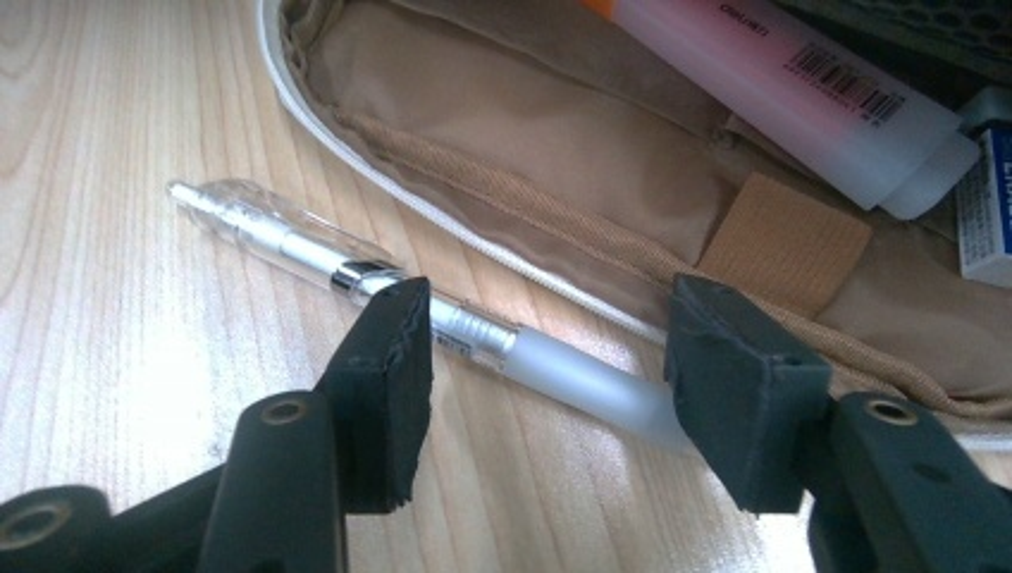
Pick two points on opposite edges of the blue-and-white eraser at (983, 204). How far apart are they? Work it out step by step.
Real size: about 3.1 cm
Opposite edges: (983, 132), (983, 282)
Apparent size = 282 - 132 = 150 px
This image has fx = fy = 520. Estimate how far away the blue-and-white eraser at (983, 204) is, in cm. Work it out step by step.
Distance = focal length * real size / apparent size = 520 * 3.1 / 150 = 10.7 cm
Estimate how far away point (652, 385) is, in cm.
10.7
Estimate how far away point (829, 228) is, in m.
0.11
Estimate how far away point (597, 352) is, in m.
0.12
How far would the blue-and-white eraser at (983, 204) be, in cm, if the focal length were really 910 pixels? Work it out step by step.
Distance = focal length * real size / apparent size = 910 * 3.1 / 150 = 18.8 cm
